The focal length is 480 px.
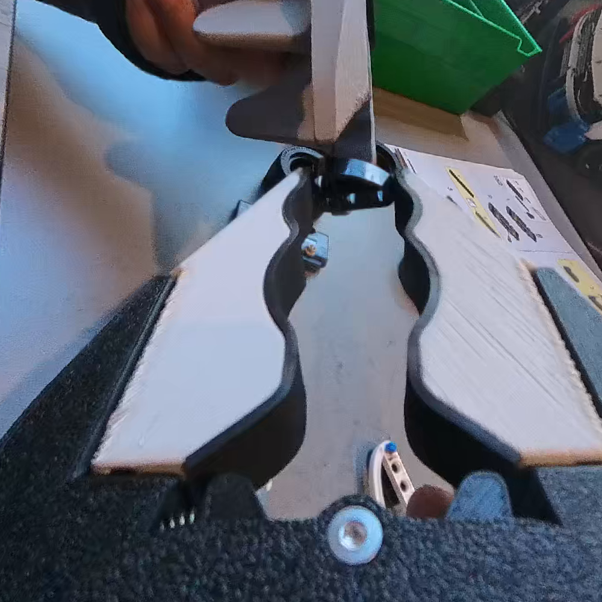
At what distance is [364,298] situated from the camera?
0.286 m

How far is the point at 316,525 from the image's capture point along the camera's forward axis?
58 mm

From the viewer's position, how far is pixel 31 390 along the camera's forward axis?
0.621 ft

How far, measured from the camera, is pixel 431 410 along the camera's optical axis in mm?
72

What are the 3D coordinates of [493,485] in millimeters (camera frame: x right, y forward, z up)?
(24, 61, -22)

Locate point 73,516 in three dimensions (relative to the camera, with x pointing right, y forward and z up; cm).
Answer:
(-2.5, 6.5, -2.4)

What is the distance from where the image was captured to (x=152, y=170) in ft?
0.853

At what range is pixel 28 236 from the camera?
0.214 meters

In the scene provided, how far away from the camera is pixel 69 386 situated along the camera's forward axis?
8.0 cm

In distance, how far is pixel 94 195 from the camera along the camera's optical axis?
0.237 m

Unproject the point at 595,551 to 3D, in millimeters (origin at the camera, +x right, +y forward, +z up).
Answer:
(31, 52, -26)

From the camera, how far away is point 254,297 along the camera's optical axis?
0.092 meters
